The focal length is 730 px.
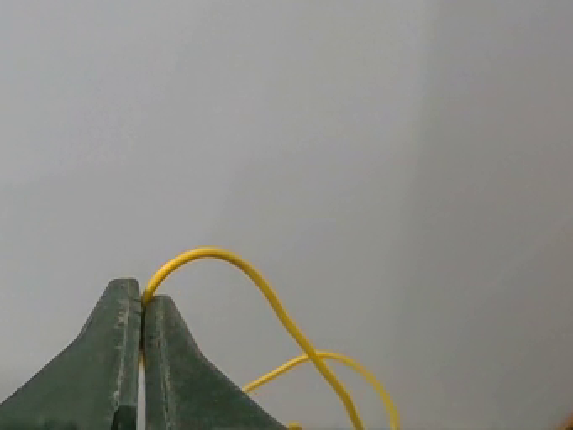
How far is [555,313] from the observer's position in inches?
35.59

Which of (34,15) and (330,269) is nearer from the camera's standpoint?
(34,15)

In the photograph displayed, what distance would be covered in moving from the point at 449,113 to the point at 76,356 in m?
0.750

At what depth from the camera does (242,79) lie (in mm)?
724

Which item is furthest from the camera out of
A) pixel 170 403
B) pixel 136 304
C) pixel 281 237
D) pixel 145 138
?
pixel 281 237

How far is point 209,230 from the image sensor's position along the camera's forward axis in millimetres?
737

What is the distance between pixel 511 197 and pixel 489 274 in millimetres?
89

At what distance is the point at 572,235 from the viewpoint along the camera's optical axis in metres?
0.895

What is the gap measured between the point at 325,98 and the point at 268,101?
0.201ft

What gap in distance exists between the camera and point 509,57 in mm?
828

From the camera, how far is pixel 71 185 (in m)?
0.677

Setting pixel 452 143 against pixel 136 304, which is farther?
pixel 452 143

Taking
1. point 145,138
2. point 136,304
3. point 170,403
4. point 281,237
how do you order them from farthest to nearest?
point 281,237, point 145,138, point 136,304, point 170,403

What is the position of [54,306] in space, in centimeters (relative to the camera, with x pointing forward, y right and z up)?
(68.9, -22.9, -9.1)

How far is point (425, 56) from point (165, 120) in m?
0.284

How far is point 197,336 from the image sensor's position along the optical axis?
75.0 centimetres

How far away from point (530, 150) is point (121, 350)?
2.656ft

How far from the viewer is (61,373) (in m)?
0.093

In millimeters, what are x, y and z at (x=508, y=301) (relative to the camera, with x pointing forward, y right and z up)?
(879, 243, -98)

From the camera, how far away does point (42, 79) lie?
652 mm

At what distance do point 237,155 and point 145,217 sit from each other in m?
0.112

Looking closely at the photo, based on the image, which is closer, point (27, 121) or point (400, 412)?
point (27, 121)

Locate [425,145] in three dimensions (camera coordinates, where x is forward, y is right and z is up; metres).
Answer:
(0.809, 0.142, 0.074)
